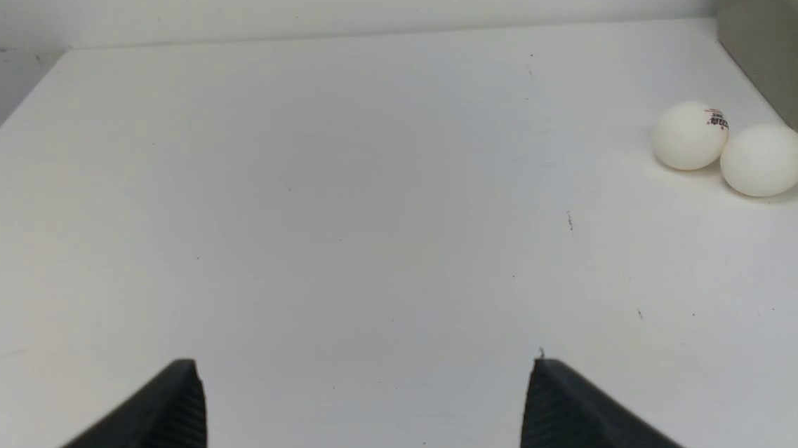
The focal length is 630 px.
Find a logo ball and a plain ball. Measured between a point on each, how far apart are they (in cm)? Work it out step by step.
Logo ball: pixel (690, 136), depth ≈ 35.8 cm
Plain ball: pixel (760, 160), depth ≈ 33.9 cm
Difference across the image ≈ 3.1 cm
Depth difference = 35.8 − 33.9 = 1.9 cm
Total distance = √(difference across the image² + depth difference²) = √(3.1² + 1.9²) = 3.6 cm
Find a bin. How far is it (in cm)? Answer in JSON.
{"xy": [760, 49], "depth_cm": 42.2}
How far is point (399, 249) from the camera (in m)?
0.342
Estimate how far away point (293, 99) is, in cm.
47.1
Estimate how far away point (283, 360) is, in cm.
29.0
